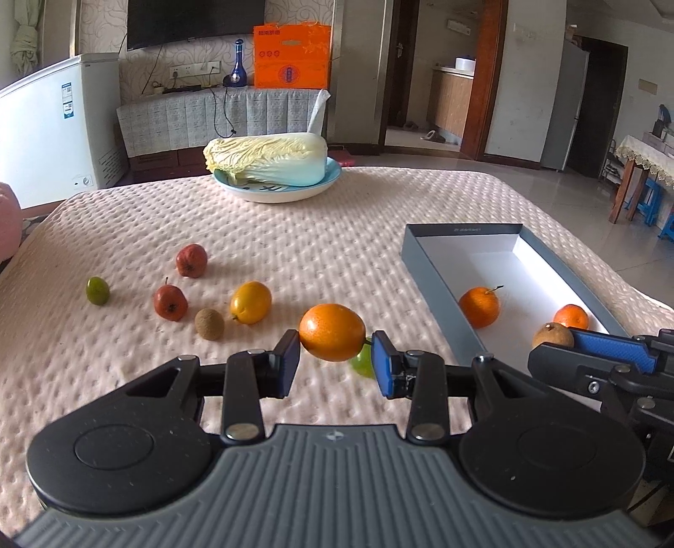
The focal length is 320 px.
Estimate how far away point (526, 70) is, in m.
2.010
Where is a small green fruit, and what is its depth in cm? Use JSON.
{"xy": [97, 290], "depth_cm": 24.3}
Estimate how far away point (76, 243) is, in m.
0.327
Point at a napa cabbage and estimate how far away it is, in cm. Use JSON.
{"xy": [270, 162], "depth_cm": 43.9}
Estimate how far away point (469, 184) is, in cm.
57.9
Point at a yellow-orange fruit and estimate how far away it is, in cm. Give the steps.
Pixel: (251, 302)
Opposite edges: (237, 321), (264, 285)
Size in pixels = sqrt((264 - 237)**2 + (321 - 285)**2) = 45 px
Real size ~ 3.8 cm
Depth = focal length * real size / size in pixels = 320 * 3.8 / 45 = 27.0 cm
